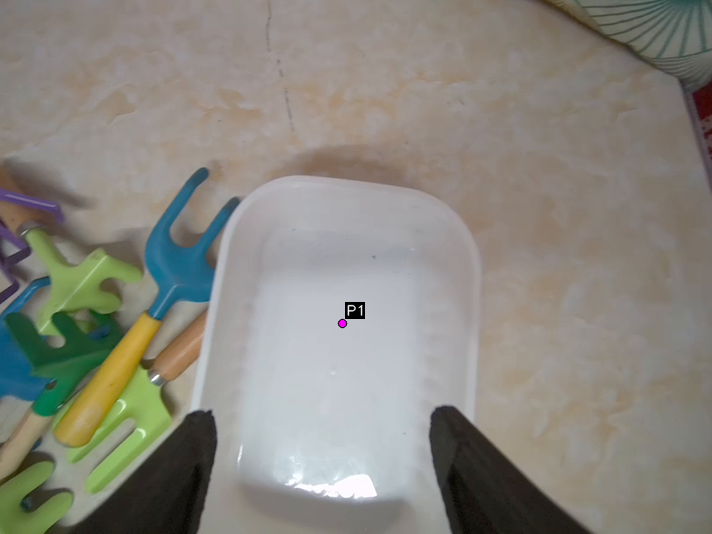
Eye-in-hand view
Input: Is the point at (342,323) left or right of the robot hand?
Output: Right
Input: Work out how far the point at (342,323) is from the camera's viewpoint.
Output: Roughly 243 millimeters
